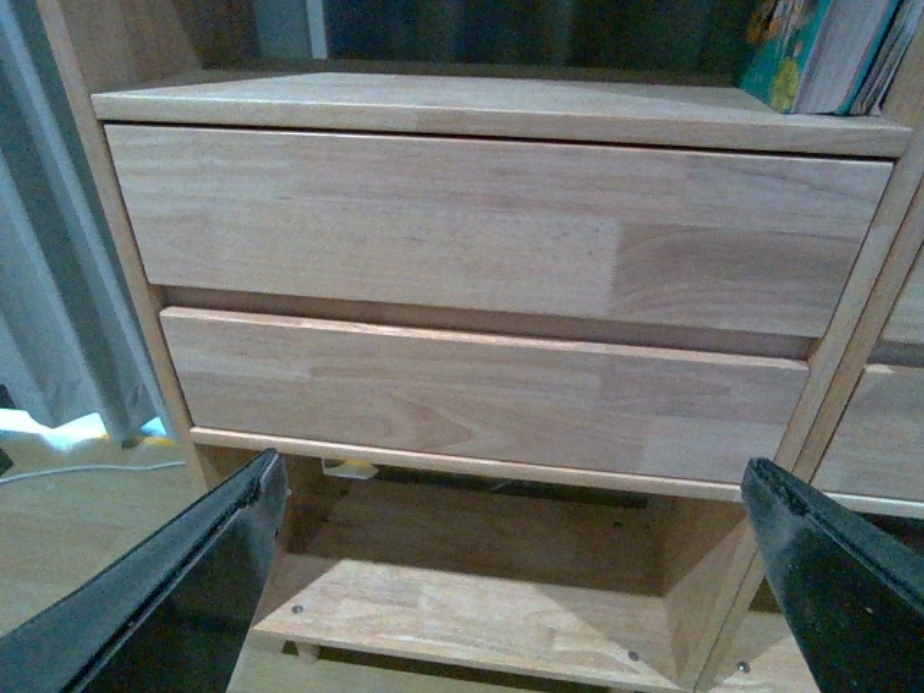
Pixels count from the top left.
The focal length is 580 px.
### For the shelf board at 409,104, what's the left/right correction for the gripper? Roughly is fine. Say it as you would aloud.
left: four centimetres

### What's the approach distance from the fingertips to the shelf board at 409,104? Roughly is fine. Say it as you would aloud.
thirty-five centimetres

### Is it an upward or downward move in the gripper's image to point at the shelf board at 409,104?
up

